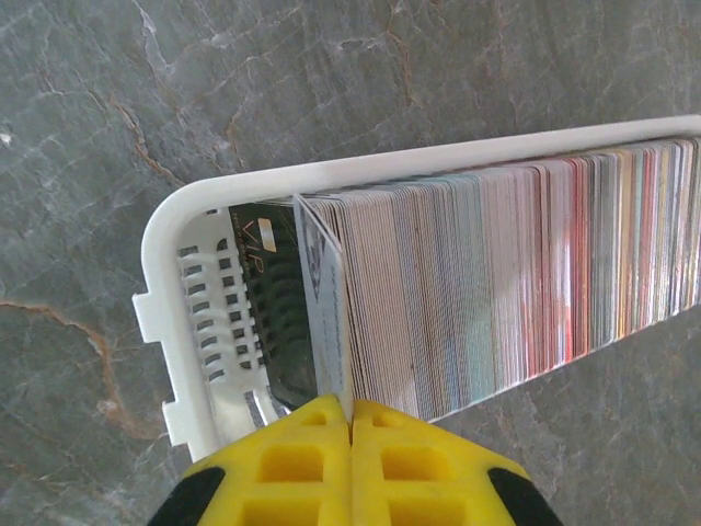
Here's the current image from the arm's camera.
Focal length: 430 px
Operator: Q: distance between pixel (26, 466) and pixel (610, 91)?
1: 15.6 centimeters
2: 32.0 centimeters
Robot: 2
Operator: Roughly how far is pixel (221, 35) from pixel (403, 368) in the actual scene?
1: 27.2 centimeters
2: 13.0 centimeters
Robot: 2
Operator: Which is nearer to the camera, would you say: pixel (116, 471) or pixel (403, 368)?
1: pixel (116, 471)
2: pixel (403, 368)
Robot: 2
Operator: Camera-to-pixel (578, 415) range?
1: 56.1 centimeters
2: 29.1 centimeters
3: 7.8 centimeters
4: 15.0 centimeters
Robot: 2
